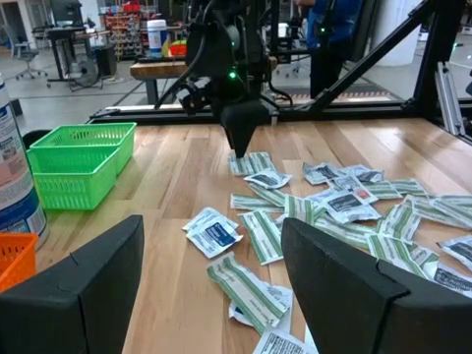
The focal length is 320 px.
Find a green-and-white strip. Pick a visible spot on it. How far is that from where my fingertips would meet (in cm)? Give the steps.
Where the fingertips would meet: at (219, 236), depth ≈ 11.0 cm
Green-and-white strip: at (263, 310), depth ≈ 27.4 cm
Forward = object depth − fingertip depth = 27.4 − 11.0 = 16.4 cm
Right of the fingertips ≈ 5.3 cm
Down from the fingertips ≈ 9.3 cm
Total distance = √(forward² + right² + down²) = √(16.4² + 5.3² + 9.3²) = 19.6 cm
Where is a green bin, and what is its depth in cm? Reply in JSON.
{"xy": [112, 134], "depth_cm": 61.8}
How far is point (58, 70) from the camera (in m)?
4.447
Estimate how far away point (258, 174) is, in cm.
50.2
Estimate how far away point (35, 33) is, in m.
4.453
